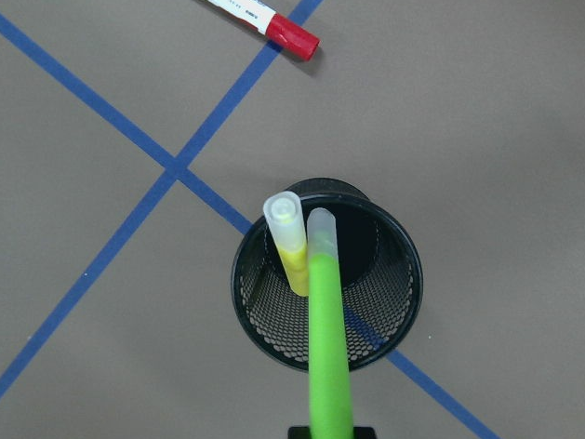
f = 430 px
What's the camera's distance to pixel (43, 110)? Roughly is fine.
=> About 11 inches.
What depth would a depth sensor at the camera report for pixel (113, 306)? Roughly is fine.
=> About 12 inches.
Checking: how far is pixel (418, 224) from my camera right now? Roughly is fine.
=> About 11 inches.
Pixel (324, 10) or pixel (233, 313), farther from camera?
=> Pixel (233, 313).
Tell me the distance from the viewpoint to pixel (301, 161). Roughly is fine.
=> About 11 inches.
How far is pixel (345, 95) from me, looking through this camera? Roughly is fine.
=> About 11 inches.
